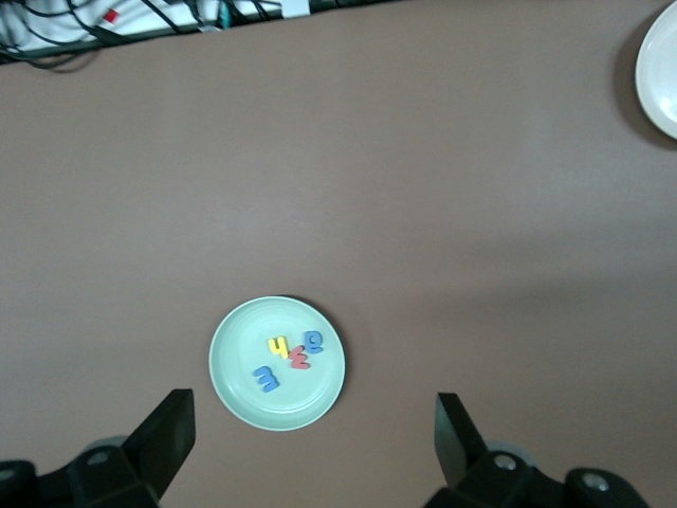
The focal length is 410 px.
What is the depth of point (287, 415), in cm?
61.0
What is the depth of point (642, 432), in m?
0.58
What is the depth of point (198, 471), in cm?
64.2
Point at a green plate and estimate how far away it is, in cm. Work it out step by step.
Position in the image: (307, 392)
Edge pixels: (209, 363), (344, 363)
Size in the image = 344 − 209 = 135 px
Actual size ≈ 19.8 cm
Depth = focal length × actual size / size in the image = 410 × 19.8 / 135 = 60.1 cm
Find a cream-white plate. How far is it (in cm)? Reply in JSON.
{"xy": [657, 60], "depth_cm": 53.8}
